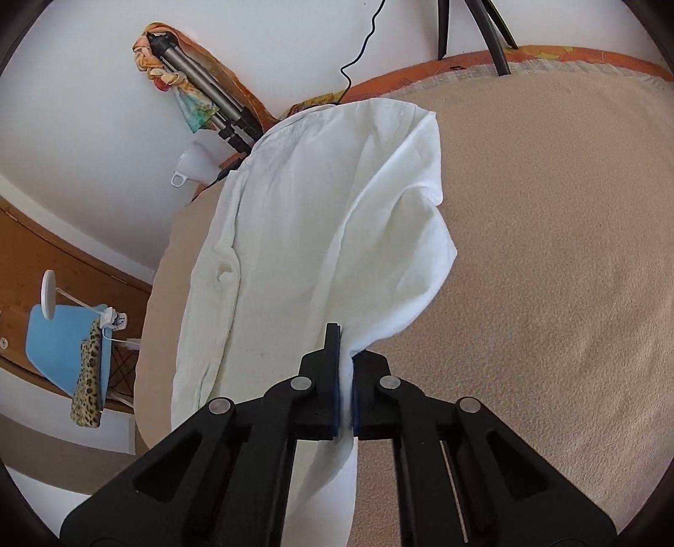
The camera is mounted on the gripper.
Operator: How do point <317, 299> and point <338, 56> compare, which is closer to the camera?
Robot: point <317, 299>
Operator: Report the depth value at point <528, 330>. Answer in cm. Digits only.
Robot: 11.8
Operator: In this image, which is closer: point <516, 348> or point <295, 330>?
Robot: point <516, 348>
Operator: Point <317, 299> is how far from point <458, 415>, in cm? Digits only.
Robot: 14.7
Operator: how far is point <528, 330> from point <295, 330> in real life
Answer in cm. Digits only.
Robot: 16.8
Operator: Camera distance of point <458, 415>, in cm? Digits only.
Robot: 6.2
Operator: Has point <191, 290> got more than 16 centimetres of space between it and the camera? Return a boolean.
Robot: true
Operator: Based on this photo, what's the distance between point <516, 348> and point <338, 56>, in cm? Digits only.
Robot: 43.0
